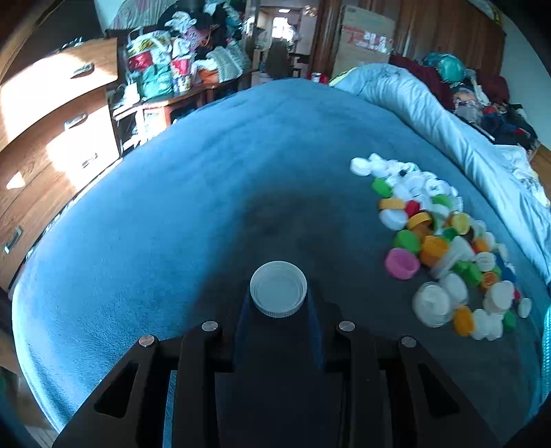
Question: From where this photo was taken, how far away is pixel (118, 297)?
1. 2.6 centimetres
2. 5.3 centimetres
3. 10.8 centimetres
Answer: 3.

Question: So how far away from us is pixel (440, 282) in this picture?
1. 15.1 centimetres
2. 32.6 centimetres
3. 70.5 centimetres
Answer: 1.

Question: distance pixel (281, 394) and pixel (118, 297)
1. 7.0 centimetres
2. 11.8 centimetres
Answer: 2.

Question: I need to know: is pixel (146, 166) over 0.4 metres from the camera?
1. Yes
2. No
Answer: 2.

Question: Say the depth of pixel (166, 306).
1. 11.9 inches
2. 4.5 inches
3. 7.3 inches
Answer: 2.

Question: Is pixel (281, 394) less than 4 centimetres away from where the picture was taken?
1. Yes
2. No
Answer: 2.

